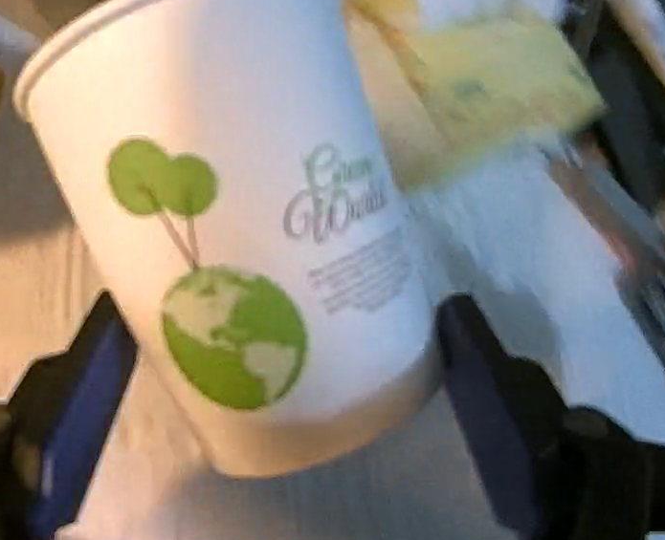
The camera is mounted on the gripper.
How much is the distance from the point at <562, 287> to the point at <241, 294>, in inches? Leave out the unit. 8.4
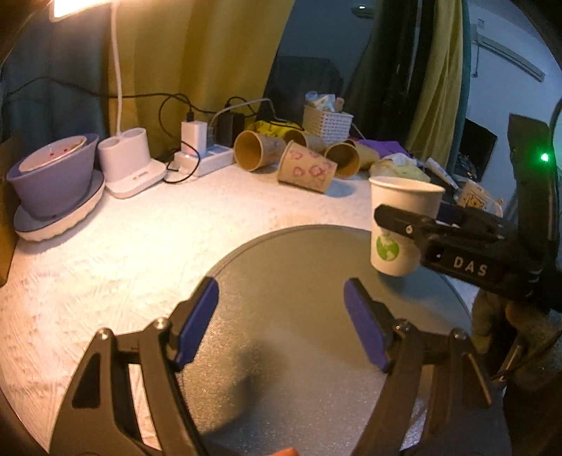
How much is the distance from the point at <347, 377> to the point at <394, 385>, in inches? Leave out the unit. 4.1
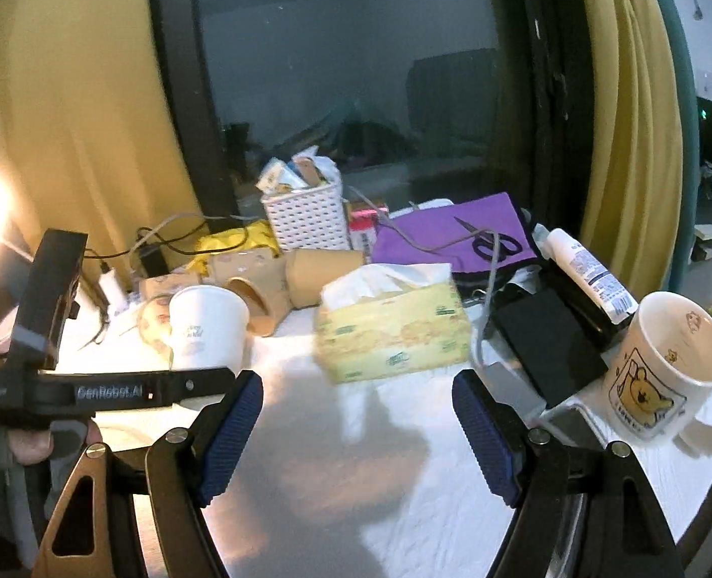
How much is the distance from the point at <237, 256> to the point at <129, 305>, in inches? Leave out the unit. 8.5
